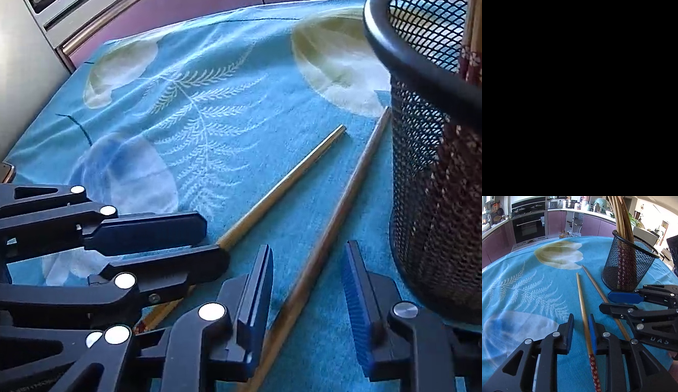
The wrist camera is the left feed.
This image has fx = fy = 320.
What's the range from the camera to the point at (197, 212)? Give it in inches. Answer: ~6.1 in
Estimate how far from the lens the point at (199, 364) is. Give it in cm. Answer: ~6.6 cm
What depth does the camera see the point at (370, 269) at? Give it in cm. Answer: ~11.7 cm
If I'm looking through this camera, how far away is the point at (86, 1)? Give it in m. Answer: ~0.542 m
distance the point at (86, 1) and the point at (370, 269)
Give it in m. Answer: ~0.746 m
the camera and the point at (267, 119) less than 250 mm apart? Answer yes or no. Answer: Yes
